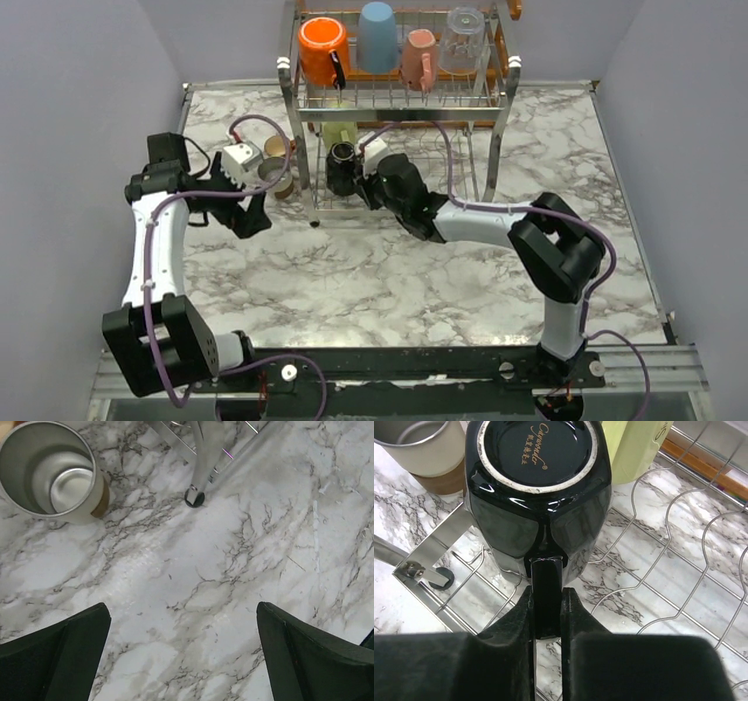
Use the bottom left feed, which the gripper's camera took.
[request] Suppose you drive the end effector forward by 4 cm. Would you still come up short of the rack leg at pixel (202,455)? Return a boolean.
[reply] True
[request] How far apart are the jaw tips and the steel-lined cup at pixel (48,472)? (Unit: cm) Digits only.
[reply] 23.0
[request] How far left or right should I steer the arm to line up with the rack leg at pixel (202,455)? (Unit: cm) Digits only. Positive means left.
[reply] -1.3
